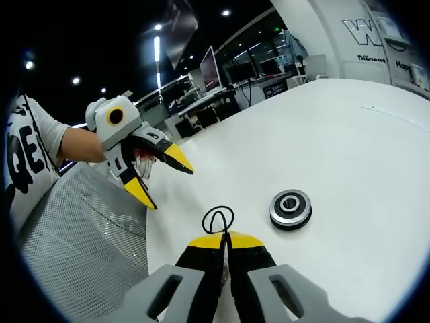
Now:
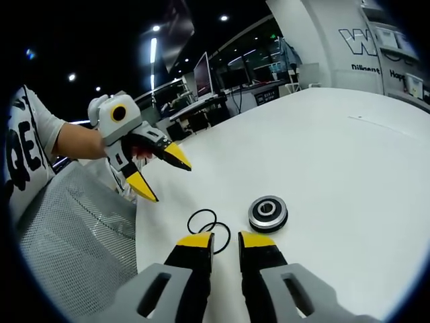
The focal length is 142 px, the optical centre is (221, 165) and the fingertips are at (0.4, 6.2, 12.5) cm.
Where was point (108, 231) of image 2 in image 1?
[119, 231]
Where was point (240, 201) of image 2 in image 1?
[258, 196]
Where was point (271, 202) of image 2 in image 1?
[294, 196]
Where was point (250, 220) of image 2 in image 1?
[272, 216]
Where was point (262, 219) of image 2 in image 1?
[285, 216]
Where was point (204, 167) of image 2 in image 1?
[214, 164]
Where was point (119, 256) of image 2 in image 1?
[131, 257]
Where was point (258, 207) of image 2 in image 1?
[280, 202]
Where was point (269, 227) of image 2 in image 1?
[292, 224]
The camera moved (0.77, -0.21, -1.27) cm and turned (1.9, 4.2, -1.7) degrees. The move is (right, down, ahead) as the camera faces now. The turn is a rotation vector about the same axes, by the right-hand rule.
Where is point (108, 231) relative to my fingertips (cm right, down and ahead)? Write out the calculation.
Match in image 1: (119, 231)
Lens distortion: too large to triangulate
Depth ~ 16.7 cm
Right of the camera ~ -19.4 cm
Down from the camera ~ 11.2 cm
From the fingertips = (right, down, depth) - fingertips = (-19.4, 11.2, 16.7) - (0.4, 6.2, 12.5) = (-19.8, 5.0, 4.2) cm
Would closing now pinch that exact spot? no
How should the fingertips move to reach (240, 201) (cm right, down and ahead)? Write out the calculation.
Match in image 1: (258, 196)
Lens distortion: small
Without the rotation = (258, 196) rotated by (-1.9, -4.2, 1.7) degrees = (246, 201)
Shift in x = 246 - 240 = 6 px, too small to triangulate
Depth ~ 18.8 cm
Right of the camera ~ 2.6 cm
Down from the camera ~ 4.9 cm
From the fingertips = (right, down, depth) - fingertips = (2.6, 4.9, 18.8) - (0.4, 6.2, 12.5) = (2.2, -1.3, 6.3) cm
Would closing now pinch that exact spot? no
